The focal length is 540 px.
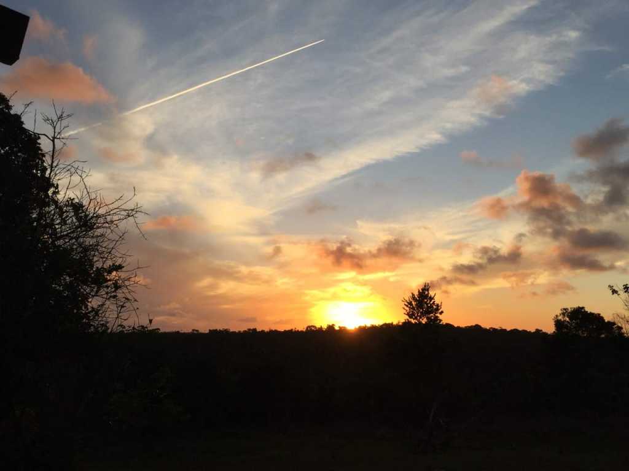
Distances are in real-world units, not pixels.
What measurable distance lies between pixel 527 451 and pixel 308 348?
33248 mm

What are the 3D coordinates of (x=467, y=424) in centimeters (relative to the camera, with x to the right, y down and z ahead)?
(1235, 1526, 4375)

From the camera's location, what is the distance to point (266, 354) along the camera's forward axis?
193ft

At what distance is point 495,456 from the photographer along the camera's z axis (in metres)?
32.9

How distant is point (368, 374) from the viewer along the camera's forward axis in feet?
183

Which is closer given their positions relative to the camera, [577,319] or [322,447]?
[322,447]

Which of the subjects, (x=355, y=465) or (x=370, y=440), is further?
(x=370, y=440)

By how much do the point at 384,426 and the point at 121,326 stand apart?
4045 centimetres

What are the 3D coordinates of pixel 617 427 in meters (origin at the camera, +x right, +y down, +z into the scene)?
(24.47, 15.53, 43.94)

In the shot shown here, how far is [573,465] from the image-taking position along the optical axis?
29.7m

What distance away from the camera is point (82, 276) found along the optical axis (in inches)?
349

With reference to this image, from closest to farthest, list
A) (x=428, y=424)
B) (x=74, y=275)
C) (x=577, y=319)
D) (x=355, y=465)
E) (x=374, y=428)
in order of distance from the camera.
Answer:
1. (x=74, y=275)
2. (x=355, y=465)
3. (x=428, y=424)
4. (x=374, y=428)
5. (x=577, y=319)

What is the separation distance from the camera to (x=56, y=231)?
8.74 metres

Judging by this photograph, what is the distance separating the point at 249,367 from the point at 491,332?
43523 millimetres

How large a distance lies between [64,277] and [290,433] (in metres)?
39.5

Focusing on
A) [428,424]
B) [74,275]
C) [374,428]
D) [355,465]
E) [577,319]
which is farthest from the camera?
[577,319]

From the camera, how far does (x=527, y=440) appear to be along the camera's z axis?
41.8 m

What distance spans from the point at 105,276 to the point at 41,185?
1861 millimetres

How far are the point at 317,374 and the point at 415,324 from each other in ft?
45.2

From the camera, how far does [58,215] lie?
9023mm

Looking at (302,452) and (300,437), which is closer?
(302,452)

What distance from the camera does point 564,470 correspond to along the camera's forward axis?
2838 centimetres

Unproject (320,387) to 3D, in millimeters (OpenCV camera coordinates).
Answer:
(532, 13903, 49469)
